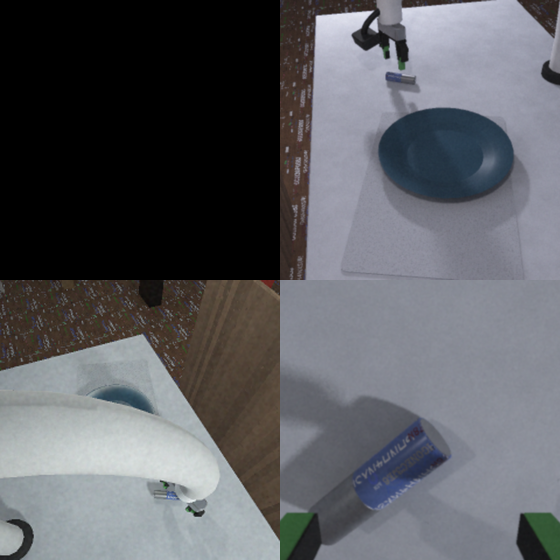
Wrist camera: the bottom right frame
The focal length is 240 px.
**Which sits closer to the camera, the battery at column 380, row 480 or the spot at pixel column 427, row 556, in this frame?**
The battery at column 380, row 480

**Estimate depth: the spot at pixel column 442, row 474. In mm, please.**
Approx. 117 mm

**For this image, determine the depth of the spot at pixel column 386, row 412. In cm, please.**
Approx. 10.9 cm

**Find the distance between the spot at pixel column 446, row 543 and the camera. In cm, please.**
Approx. 12.9 cm

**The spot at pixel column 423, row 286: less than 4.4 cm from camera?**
No

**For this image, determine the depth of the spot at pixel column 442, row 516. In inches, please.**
Approx. 4.9 in

